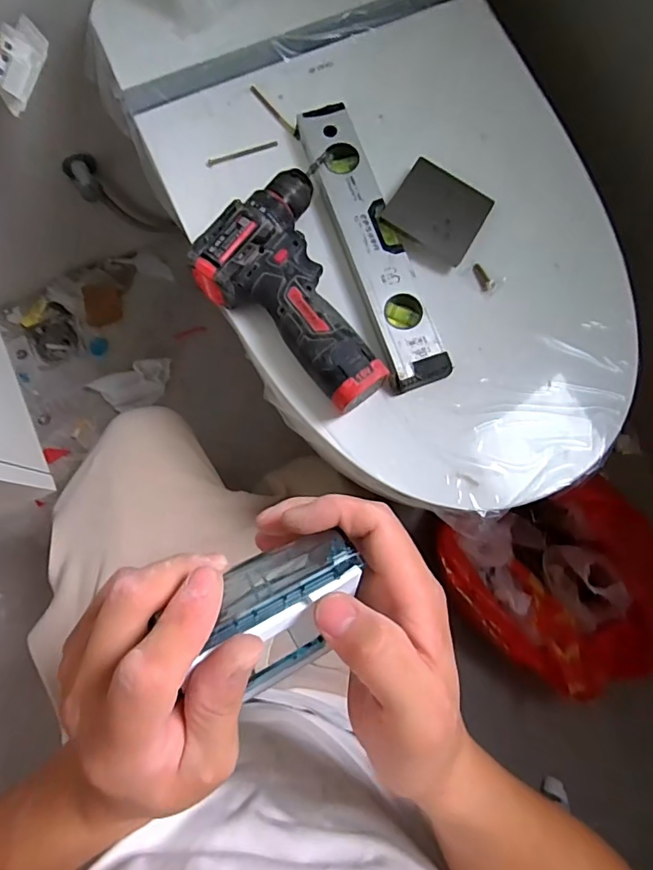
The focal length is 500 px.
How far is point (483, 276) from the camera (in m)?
0.473
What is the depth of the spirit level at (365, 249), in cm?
46.8
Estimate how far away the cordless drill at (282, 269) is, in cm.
44.2
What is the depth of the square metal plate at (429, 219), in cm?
47.0
